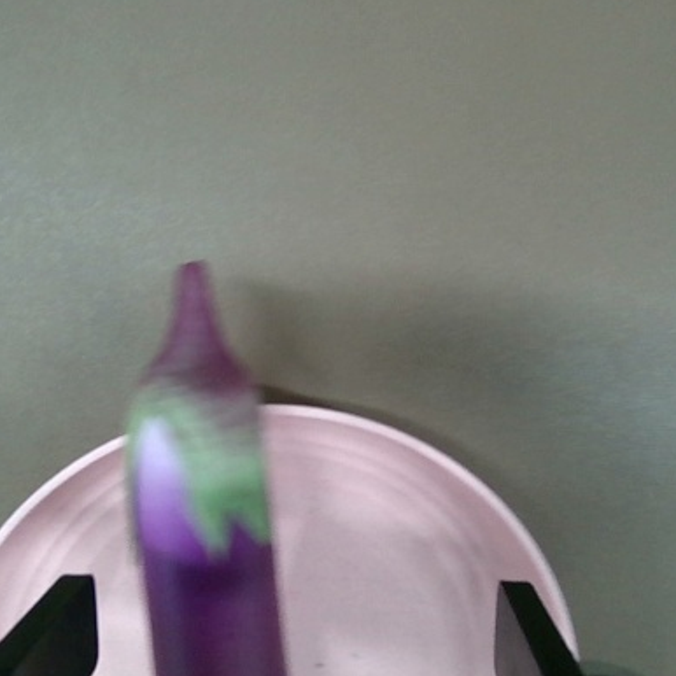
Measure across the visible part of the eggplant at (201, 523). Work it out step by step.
Actual size ≈ 3.3 cm
Edges: (131, 531), (269, 516)
Size in pixels = sqrt((269 - 131)^2 + (531 - 516)^2) = 139 px
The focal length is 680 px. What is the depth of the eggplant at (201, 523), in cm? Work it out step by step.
Depth = focal length * actual size / size in pixels = 680 * 3.3 / 139 = 16.1 cm
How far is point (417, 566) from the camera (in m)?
0.223
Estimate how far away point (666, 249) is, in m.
0.230
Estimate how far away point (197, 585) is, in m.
0.157
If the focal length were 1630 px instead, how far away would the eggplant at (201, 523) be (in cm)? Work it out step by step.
Depth = focal length * actual size / size in pixels = 1630 * 3.3 / 139 = 38.7 cm
